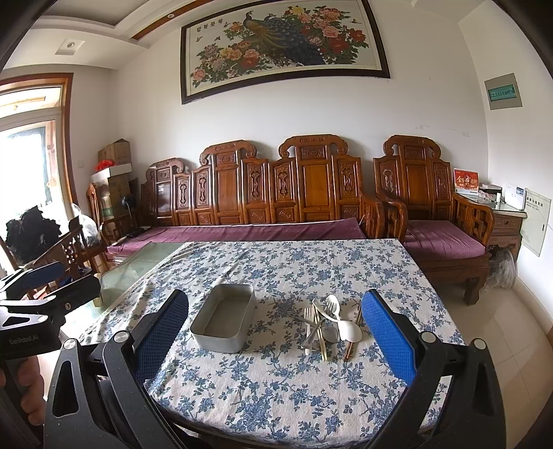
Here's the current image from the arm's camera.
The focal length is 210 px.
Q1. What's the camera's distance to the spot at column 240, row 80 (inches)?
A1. 56.0 in

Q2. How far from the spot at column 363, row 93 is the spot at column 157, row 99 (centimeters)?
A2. 194.7 cm

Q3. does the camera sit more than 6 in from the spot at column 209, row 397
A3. yes

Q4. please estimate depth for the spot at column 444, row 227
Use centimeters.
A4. 111.8 cm

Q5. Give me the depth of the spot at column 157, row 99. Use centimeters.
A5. 161.8 cm

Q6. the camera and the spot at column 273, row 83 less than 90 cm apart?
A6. no

